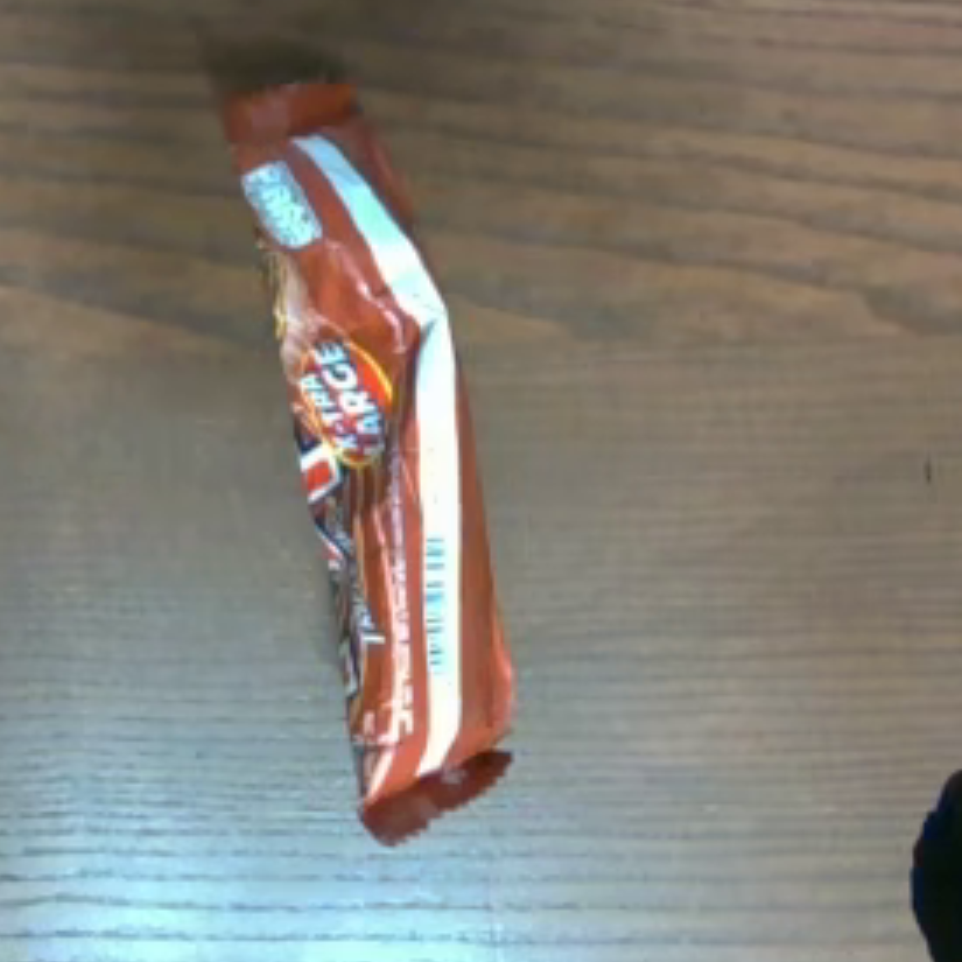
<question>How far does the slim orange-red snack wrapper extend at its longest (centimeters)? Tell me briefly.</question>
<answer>Roughly 16.8cm at its longest.</answer>
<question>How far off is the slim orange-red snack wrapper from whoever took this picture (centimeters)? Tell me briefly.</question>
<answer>It's 25.8cm away.</answer>
